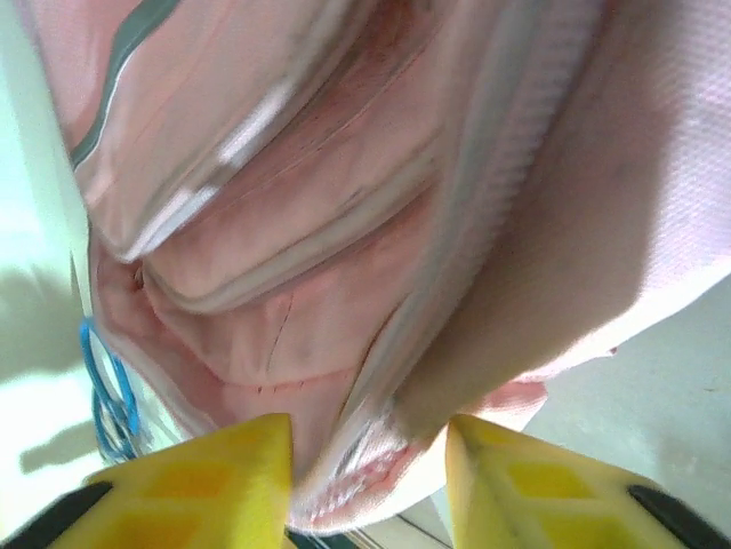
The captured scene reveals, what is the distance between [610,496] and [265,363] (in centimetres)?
10.2

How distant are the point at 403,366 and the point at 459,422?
0.053 feet

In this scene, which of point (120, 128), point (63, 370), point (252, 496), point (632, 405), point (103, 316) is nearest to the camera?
point (252, 496)

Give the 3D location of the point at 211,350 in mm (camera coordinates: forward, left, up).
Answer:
(170, 57, -29)

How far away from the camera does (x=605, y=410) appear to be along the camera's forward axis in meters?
0.119

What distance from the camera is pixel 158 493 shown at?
0.213 ft

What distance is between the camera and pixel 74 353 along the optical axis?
54.6 centimetres

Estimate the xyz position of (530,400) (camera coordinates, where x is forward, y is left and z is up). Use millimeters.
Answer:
(104, -39, -29)

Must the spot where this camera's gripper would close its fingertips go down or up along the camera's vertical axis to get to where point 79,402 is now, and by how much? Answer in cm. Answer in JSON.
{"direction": "down", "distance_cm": 12.9}

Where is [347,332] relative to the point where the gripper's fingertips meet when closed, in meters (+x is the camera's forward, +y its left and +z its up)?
(0.017, 0.005, 0.019)

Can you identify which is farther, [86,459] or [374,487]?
[86,459]

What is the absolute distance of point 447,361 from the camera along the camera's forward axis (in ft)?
0.282

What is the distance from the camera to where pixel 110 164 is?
17.4 cm

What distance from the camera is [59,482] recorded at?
57.8cm

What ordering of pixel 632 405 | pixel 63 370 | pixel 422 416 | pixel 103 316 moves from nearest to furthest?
pixel 422 416
pixel 632 405
pixel 103 316
pixel 63 370

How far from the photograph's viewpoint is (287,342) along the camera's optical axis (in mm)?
131

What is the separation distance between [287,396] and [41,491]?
628 millimetres

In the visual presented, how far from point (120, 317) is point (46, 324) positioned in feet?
1.344

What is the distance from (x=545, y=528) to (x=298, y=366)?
3.19 inches

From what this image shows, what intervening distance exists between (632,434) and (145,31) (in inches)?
6.82

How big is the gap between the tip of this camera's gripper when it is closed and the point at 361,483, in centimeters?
1.7

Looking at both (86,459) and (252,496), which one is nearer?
(252,496)

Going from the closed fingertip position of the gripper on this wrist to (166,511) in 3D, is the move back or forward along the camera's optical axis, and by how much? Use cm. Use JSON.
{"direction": "back", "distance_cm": 3.5}

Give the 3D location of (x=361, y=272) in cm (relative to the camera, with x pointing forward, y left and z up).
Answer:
(10.6, 0.0, 0.0)

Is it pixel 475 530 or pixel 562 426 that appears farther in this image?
pixel 562 426

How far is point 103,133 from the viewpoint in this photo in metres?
0.171

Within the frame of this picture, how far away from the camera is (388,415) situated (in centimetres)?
8.9
